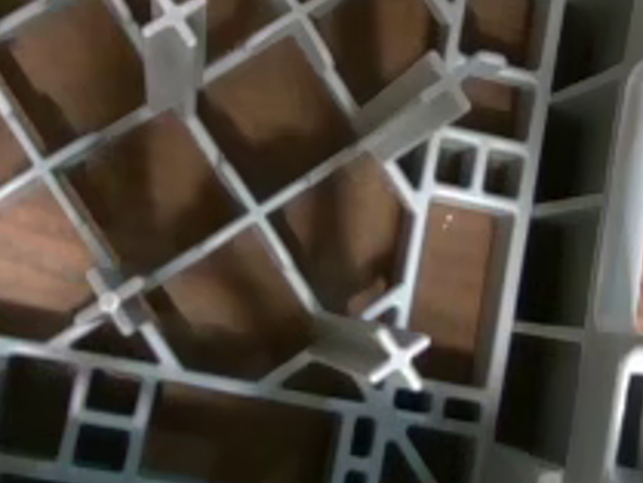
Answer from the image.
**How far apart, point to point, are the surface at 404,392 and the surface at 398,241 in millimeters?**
40 mm.

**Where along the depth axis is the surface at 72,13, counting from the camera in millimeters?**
268 mm.

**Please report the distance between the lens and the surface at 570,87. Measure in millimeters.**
262 mm.

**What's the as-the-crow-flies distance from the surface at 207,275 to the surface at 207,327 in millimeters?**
14 mm.

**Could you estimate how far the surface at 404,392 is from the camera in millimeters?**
269 mm.

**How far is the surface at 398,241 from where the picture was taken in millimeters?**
273 mm.

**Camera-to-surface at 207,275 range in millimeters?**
267 mm.

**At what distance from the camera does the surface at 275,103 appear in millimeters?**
273 mm.

